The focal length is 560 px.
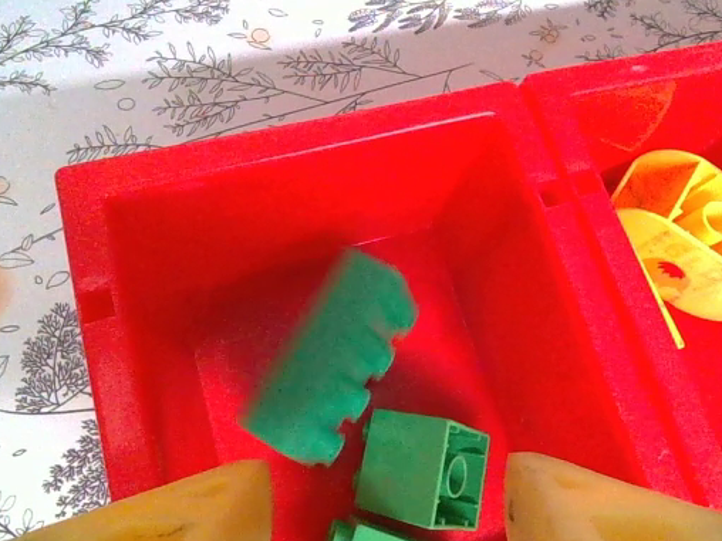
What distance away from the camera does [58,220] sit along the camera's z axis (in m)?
0.207

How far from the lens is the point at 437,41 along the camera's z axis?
0.249m

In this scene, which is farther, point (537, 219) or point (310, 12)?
point (310, 12)

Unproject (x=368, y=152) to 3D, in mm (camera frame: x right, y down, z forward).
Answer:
(2, -31, 146)

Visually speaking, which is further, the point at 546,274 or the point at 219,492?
the point at 546,274

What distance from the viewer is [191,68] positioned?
232 mm

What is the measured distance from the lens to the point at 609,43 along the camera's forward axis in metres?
0.259

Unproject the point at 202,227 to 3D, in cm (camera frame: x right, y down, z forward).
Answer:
(-4.4, -1.2, 15.6)

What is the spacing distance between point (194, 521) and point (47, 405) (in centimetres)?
14.4

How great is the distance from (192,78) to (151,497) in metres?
0.193

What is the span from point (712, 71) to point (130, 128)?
0.204 meters

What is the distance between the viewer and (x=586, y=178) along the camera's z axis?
0.143 metres

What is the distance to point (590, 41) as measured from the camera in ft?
0.848

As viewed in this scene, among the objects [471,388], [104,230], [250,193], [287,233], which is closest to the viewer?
[104,230]

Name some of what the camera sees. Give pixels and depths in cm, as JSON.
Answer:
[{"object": "blurred green lego", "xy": [331, 357], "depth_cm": 15.9}]

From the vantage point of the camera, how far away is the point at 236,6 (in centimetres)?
24.4

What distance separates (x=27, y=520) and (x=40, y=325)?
63 mm

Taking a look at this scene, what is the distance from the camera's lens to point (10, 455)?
0.181 m
